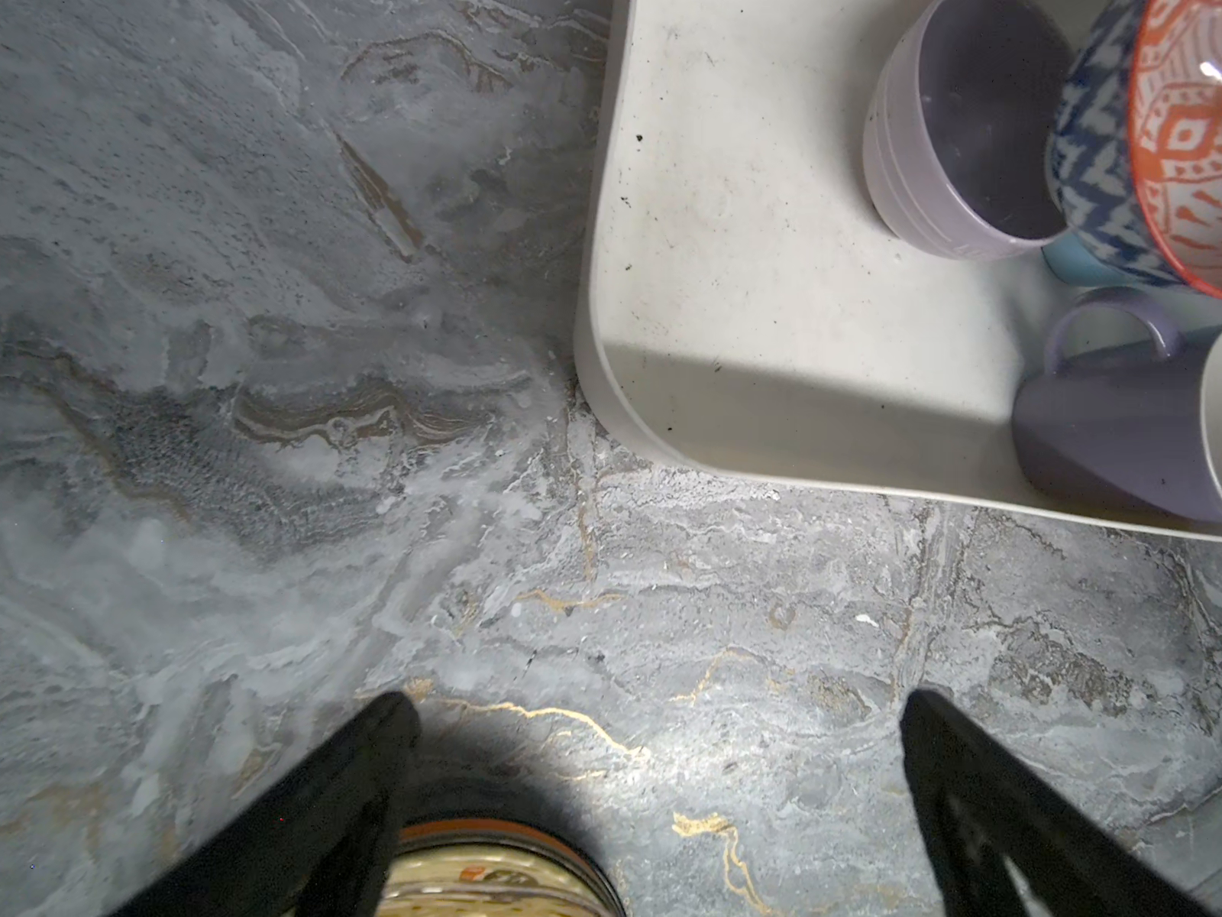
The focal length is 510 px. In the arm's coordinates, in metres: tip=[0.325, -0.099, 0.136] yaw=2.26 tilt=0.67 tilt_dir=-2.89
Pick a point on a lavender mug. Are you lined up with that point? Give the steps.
Lavender mug: pixel (1130, 429)
Going straight down, the gripper lands at: (561, 603)
Error right in the image ≈ 0.260 m
Error up in the image ≈ 0.071 m
Image right, in the arm's axes = (cos(yaw), sin(yaw)) = (cos(2.26), sin(2.26)) = (-0.636, 0.772)
Image up, in the arm's axes = (-sin(yaw), cos(yaw)) = (-0.772, -0.636)
Move = error right × image right + error up × image up = 0.260 × (-0.636, 0.772) + 0.071 × (-0.772, -0.636) = (-0.220, 0.156) m
Target = tip + move = (0.325, -0.099) + (-0.220, 0.156) = (0.105, 0.057) m
Length of the move = √((-0.220)² + 0.156²) = 0.270 m
Lined up (within 0.02 m)? 0.270 ≥ 0.02, so no
